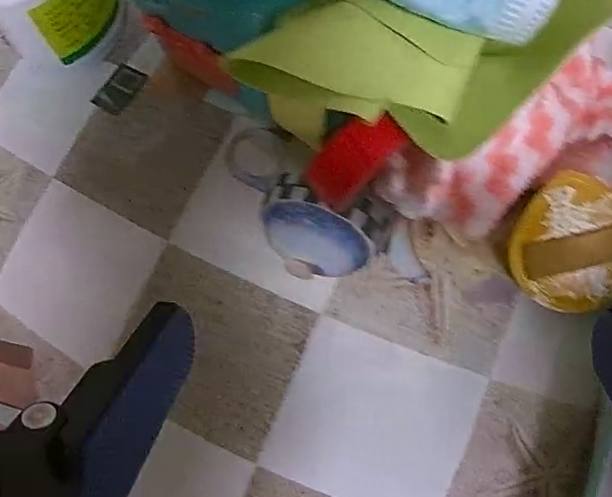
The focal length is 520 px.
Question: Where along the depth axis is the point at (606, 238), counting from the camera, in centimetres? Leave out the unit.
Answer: 16.0

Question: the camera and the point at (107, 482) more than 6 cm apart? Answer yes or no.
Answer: Yes.

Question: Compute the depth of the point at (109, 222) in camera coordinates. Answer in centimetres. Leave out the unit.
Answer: 20.5

